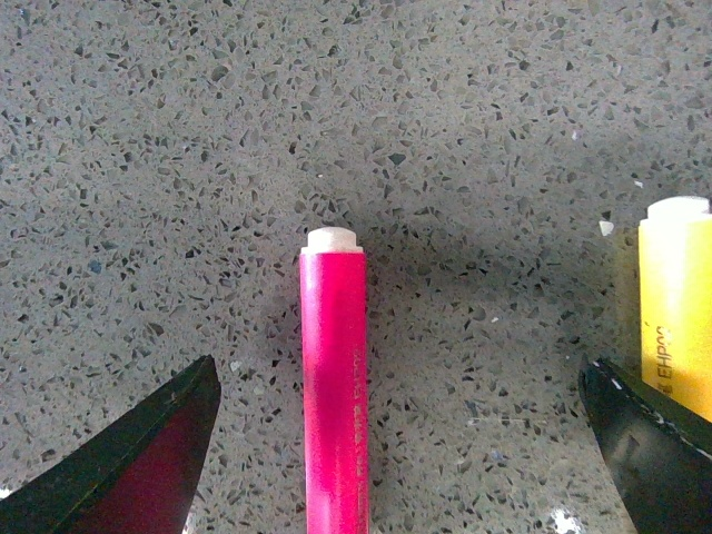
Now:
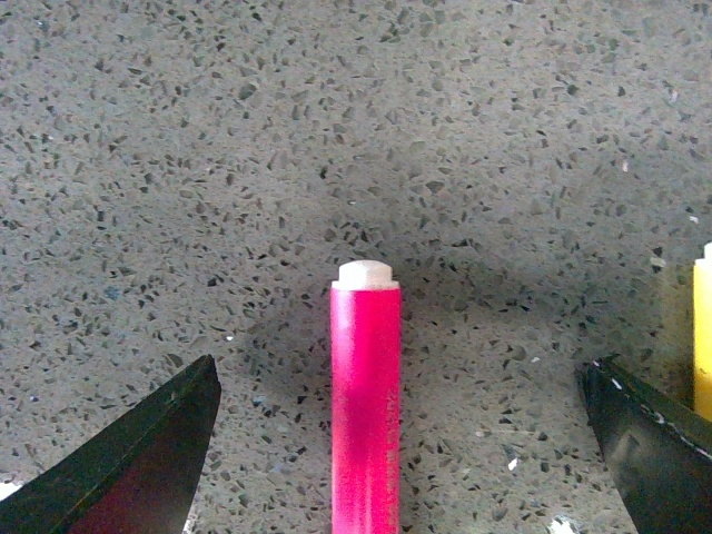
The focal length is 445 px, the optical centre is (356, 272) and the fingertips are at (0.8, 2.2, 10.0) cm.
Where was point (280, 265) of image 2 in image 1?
[254, 236]
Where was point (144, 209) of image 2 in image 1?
[124, 186]
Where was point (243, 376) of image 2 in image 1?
[221, 342]
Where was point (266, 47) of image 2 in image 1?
[237, 30]
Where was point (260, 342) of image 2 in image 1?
[236, 309]
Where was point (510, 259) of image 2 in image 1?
[468, 226]
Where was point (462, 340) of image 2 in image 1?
[425, 303]
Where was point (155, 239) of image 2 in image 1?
[135, 215]
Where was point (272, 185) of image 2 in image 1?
[244, 160]
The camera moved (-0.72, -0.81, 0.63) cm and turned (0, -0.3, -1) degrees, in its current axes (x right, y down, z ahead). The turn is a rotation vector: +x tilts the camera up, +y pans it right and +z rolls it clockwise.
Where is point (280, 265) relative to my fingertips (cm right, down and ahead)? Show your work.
In image 1: (254, 236)
Lens distortion: small
Corrected for the turn = (254, 236) rotated by (0, 0.3, 1) degrees = (257, 234)
Disparity in y = 234 - 265 = -31 px
Pixels from centre = 234 - 272 = -38 px
Depth = (focal length × move down - pixels from centre × move ahead) / disparity = (445 × (-0.81) - (-38) × 0.63) / (-31) = (-360.45 - (-23.94)) / (-31) = -336.51 / (-31) = 10.9 cm
Right of the camera = (x - centre x) × depth / focal length = (280 - 356) × 10.9 / 445 = -1.9 cm
Down from the camera = (y - centre y) × depth / focal length = (265 - 272) × 10.9 / 445 = -0.2 cm
From the fingertips = (right, down, depth) - fingertips = (-1.9, -0.2, 10.9) - (0.8, 2.2, 10.0) = (-2.7, -2.4, 0.9) cm
Between the fingers? no
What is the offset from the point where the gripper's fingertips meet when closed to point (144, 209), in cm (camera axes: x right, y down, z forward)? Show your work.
In image 1: (124, 186)
Lens distortion: small
Corrected for the turn = (124, 186) rotated by (0, 0.3, 1) degrees = (128, 182)
Disparity in y = 182 - 209 = -27 px
Pixels from centre = 182 - 272 = -90 px
Depth = (focal length × move down - pixels from centre × move ahead) / disparity = (445 × (-0.81) - (-90) × 0.63) / (-27) = (-360.45 - (-56.7)) / (-27) = -303.75 / (-27) = 11.2 cm
Right of the camera = (x - centre x) × depth / focal length = (144 - 356) × 11.2 / 445 = -5.3 cm
Down from the camera = (y - centre y) × depth / focal length = (209 - 272) × 11.2 / 445 = -1.6 cm
From the fingertips = (right, down, depth) - fingertips = (-5.3, -1.6, 11.2) - (0.8, 2.2, 10.0) = (-6.1, -3.8, 1.2) cm
Between the fingers? no
